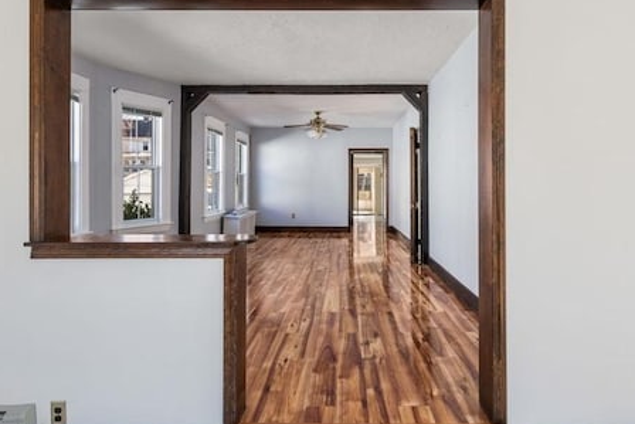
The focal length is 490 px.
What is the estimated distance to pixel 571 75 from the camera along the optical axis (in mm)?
2110

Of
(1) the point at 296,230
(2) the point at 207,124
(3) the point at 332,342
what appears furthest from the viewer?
(1) the point at 296,230

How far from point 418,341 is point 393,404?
3.56 feet

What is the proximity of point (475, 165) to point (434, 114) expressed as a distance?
6.68ft

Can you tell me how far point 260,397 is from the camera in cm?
265

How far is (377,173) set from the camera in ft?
63.5

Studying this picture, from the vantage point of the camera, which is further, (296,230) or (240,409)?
(296,230)

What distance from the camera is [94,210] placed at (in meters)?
5.02

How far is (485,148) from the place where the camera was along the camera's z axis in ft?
7.29

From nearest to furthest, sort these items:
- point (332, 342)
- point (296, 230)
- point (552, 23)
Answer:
1. point (552, 23)
2. point (332, 342)
3. point (296, 230)

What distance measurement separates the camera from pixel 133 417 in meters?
2.28

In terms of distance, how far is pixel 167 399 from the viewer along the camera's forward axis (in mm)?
2272

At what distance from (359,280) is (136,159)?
2.98 meters

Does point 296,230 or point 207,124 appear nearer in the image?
point 207,124

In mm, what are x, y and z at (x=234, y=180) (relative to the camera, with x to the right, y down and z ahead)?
(-1597, -618, 9514)

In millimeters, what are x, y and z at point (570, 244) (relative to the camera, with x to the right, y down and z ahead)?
(1135, 144, 2165)

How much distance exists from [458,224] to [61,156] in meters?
3.63

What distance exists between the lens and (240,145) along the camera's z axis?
10.6m

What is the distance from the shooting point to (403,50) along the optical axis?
15.2ft

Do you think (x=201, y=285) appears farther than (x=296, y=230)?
No

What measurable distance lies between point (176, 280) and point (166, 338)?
264 mm

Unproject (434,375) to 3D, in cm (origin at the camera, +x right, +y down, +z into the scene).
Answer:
(70, 97, 296)

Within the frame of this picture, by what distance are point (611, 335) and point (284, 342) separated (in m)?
2.12
